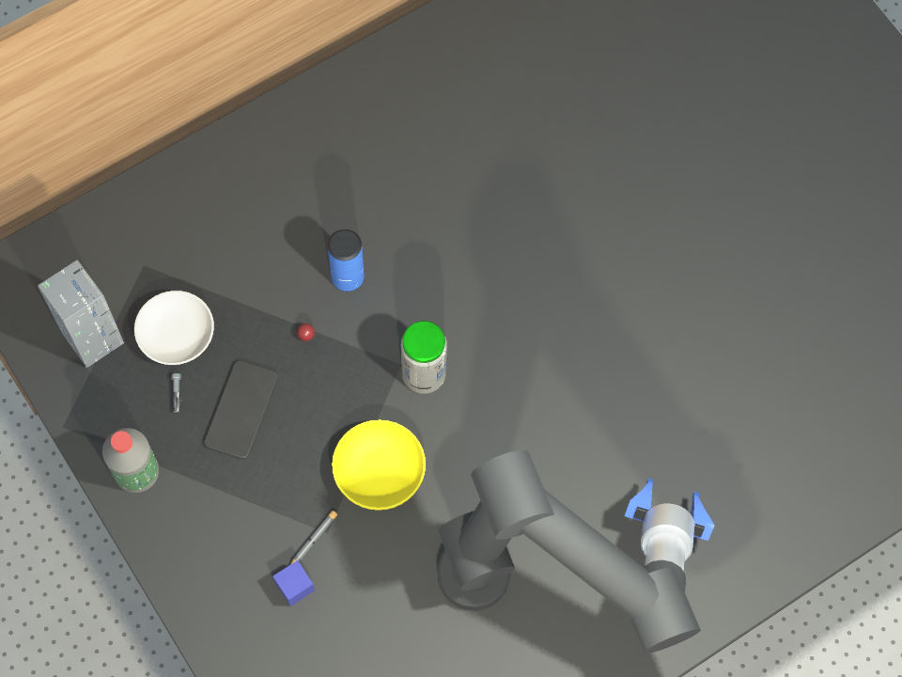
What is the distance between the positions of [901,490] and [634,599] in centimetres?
61.0

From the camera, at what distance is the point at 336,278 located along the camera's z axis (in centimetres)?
291.6

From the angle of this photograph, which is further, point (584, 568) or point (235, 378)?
point (235, 378)

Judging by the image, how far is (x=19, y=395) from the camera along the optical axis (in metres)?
3.786

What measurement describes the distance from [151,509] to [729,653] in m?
1.333

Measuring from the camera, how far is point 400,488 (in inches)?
111.68

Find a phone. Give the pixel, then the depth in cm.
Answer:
[241, 409], 287.6 cm

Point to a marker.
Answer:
(315, 537)

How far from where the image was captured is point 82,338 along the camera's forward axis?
2.802 meters

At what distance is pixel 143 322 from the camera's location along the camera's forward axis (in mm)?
2916

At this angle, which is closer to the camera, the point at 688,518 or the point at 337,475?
the point at 688,518

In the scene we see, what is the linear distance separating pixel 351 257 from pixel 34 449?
1198 mm

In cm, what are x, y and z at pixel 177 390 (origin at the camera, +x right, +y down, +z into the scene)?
(-42.9, 8.2, 288.1)

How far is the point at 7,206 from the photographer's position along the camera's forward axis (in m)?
2.993

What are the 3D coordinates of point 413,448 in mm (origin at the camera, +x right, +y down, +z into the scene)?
(-57, 171, 2845)

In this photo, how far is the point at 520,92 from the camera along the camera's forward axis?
10.135 feet

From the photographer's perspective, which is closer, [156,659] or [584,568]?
[584,568]

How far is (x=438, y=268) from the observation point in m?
2.974

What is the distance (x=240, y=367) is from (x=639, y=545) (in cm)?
68.3
